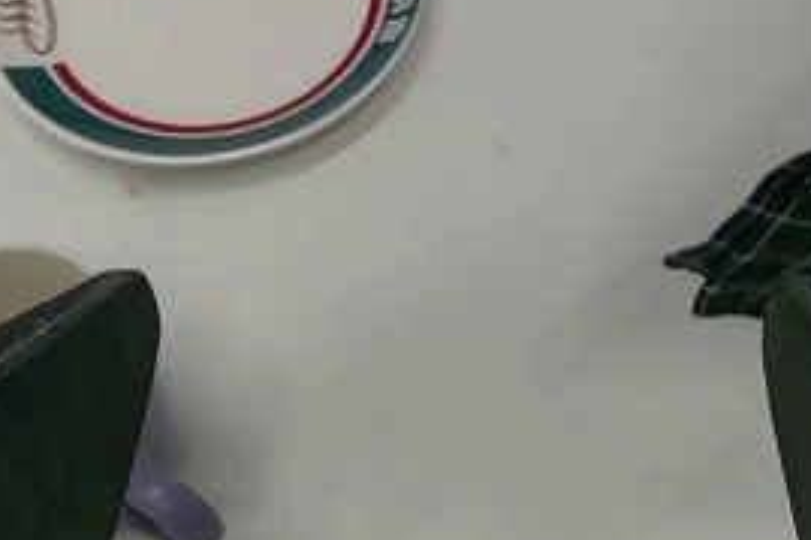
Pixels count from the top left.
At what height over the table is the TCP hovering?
The tool tip's height over the table is 0.292 m.
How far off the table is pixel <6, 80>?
Measured up from the table, pixel <6, 80> is at 0.018 m.
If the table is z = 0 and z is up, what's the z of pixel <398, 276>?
Relative to the table, the height of pixel <398, 276> is 0.000 m.
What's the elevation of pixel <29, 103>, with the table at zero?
Pixel <29, 103> is 0.017 m above the table.
